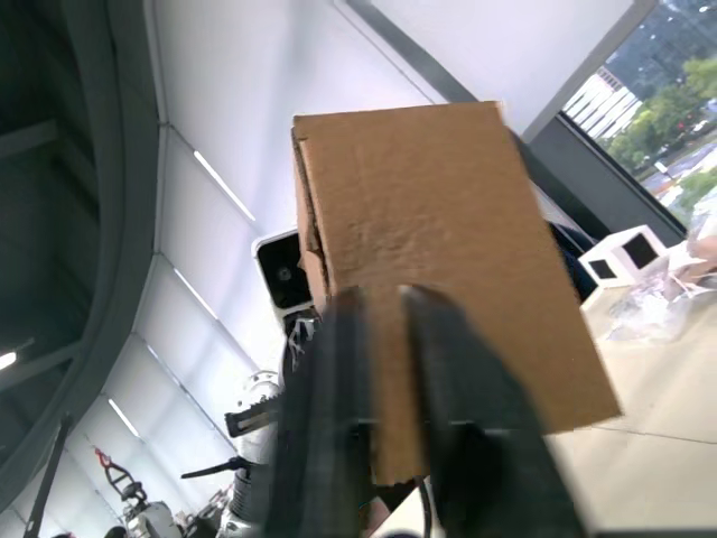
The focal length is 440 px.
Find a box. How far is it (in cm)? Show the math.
Pixel: (625, 254)
Edge pixels: (595, 279), (653, 234)
Size in pixels = √((653 − 595)² + (279 − 234)²) = 73 px
True size ≈ 11.0 cm
Distance = focal length × true size ÷ size in pixels = 440 × 11.0 ÷ 73 = 66.3 cm
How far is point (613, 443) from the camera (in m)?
0.420
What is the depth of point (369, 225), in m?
0.115
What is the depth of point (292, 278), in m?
0.252
